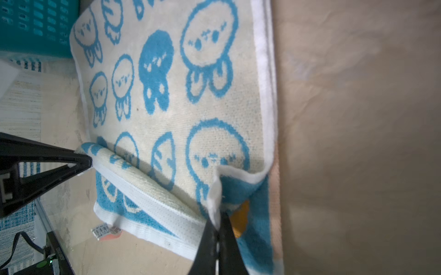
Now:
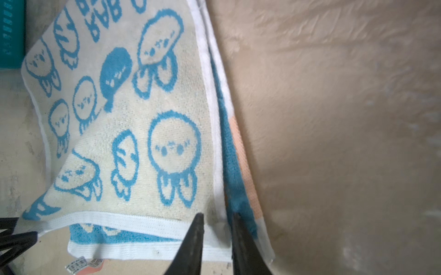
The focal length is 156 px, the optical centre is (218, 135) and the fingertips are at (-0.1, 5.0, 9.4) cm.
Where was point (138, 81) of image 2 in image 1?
[192, 86]
